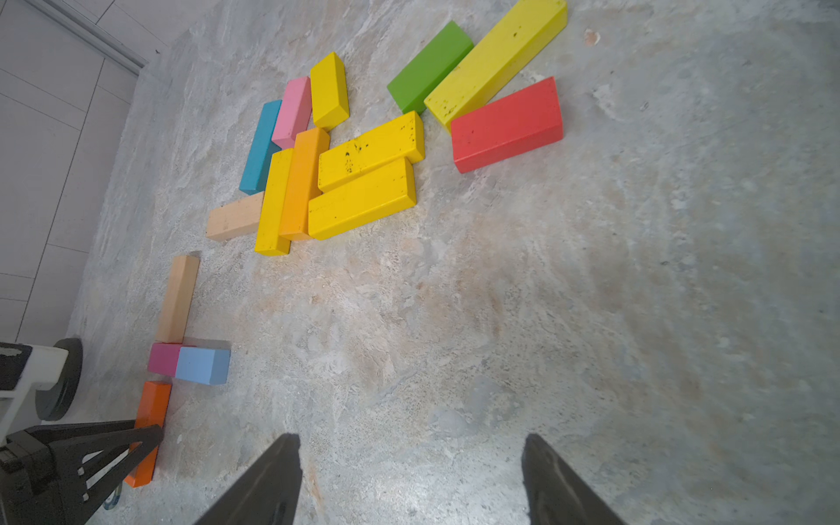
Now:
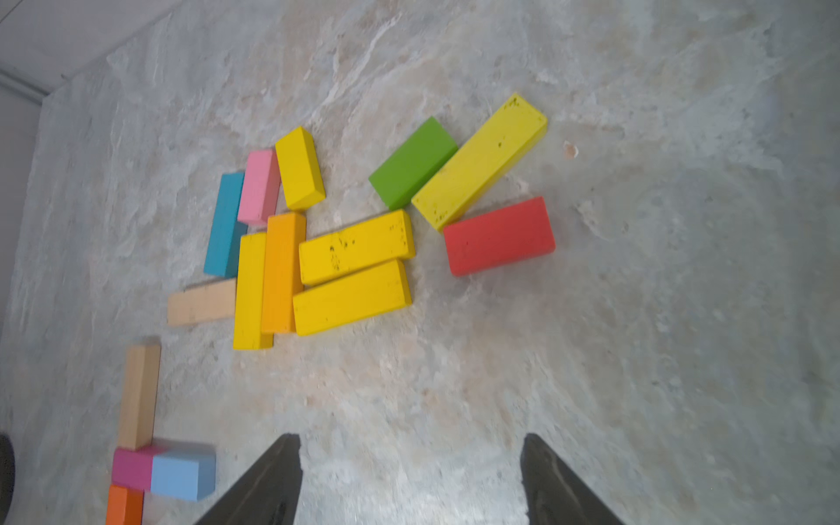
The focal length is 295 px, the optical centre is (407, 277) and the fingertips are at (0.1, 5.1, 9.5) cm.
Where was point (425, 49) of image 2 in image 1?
out of view
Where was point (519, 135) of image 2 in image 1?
[536, 22]
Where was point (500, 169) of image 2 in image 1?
[514, 59]
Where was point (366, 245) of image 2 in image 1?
[378, 147]
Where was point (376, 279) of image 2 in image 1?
[383, 176]
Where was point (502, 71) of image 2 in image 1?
out of view
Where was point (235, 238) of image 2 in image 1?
[267, 156]
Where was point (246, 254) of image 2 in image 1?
[274, 169]
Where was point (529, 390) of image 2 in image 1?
[523, 278]
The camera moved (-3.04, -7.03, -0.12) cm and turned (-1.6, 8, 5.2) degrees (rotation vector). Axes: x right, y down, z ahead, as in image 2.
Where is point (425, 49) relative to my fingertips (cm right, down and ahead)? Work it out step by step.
Match in image 1: out of view, so can't triangulate
Estimated depth ≈ 23.2 cm
Right of the camera ≈ 1.4 cm
Down from the camera ≈ -16.8 cm
Offset = (right, down, depth) - fingertips = (1.4, -16.8, 23.2) - (0.1, 5.1, 9.5) = (1.3, -21.9, 13.7) cm
Between the fingers? no
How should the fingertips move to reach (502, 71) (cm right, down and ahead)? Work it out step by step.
Match in image 1: out of view, so can't triangulate
Estimated depth ≈ 20.5 cm
Right of the camera ≈ 6.6 cm
Down from the camera ≈ -13.4 cm
Offset = (right, down, depth) - fingertips = (6.6, -13.4, 20.5) - (0.1, 5.1, 9.5) = (6.5, -18.5, 11.0) cm
Between the fingers? no
